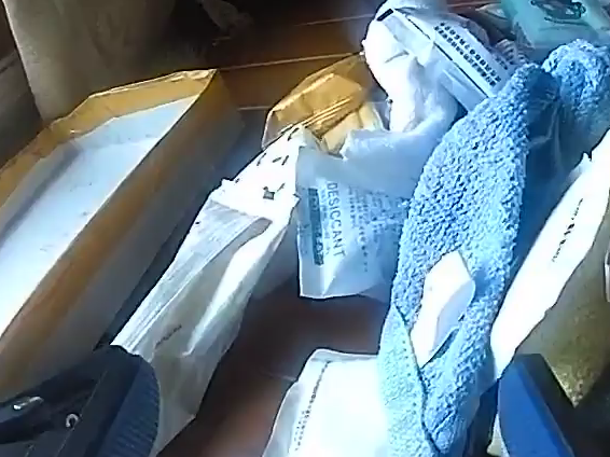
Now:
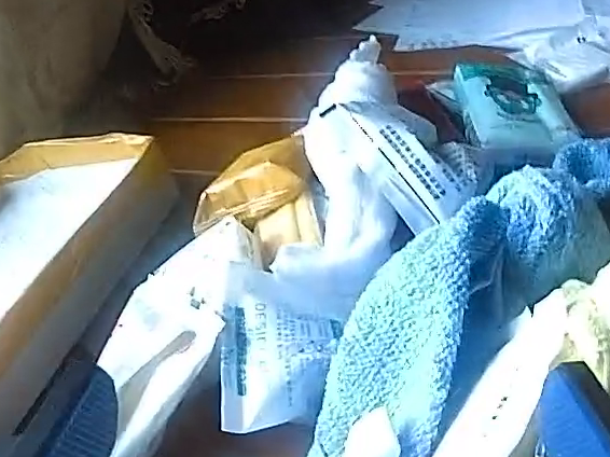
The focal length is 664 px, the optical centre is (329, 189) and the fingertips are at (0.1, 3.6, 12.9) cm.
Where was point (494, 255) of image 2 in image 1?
[550, 113]
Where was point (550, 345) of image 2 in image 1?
[609, 176]
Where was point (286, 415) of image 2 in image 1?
[361, 283]
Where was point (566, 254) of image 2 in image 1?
out of view
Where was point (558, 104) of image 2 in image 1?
[602, 11]
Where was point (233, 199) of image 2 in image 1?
[299, 114]
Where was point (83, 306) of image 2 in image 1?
[158, 225]
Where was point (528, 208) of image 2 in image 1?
[578, 69]
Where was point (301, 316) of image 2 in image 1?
[371, 192]
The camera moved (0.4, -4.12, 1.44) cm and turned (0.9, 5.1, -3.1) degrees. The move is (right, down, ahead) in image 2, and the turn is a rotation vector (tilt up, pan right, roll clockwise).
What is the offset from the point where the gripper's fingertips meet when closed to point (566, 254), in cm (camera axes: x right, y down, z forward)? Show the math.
In image 1: out of view, so can't triangulate
Estimated depth ≈ 21.1 cm
Right of the camera ≈ 7.9 cm
Down from the camera ≈ 2.2 cm
From the fingertips = (right, down, depth) − fingertips = (7.9, 2.2, 21.1) − (0.1, 3.6, 12.9) = (7.8, -1.4, 8.2) cm
If I closed now, would that point be between the fingertips? no
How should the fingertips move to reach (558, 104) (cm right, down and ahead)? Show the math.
In image 1: (602, 11)
Lens distortion: too large to triangulate
Estimated depth ≈ 34.1 cm
Right of the camera ≈ 12.3 cm
Down from the camera ≈ -4.6 cm
From the fingertips = (right, down, depth) − fingertips = (12.3, -4.6, 34.1) − (0.1, 3.6, 12.9) = (12.2, -8.2, 21.2) cm
If I closed now, would that point be between the fingertips? no
